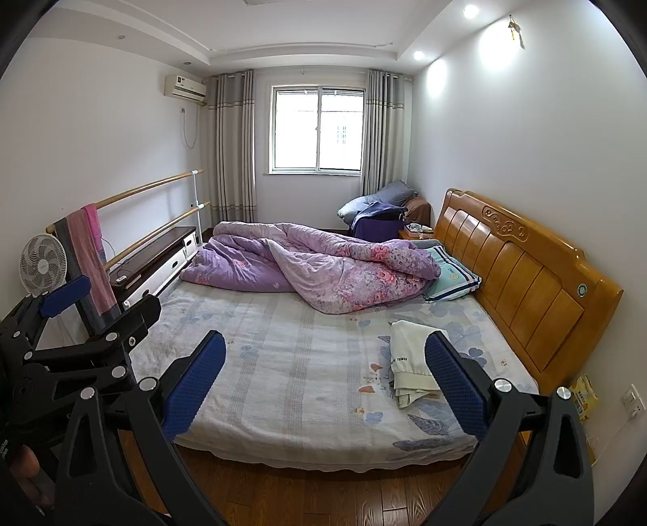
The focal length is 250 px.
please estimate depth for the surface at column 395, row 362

0.85m

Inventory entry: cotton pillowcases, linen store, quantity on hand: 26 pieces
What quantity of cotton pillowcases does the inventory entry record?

The entry records 26 pieces.

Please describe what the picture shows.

The picture shows a bedroom with a wooden-headboard bed, rumpled bedding, a curtained window and a wall-mounted air conditioner, with dark gripper jaws with blue pads in the foreground.

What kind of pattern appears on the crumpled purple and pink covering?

A floral pattern

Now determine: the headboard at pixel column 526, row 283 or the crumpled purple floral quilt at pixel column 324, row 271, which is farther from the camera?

The crumpled purple floral quilt

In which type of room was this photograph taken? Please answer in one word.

Bedroom

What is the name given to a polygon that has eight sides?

An octagon

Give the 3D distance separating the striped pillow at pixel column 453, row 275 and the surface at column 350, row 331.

0.79m

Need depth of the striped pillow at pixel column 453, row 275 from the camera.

1.43m

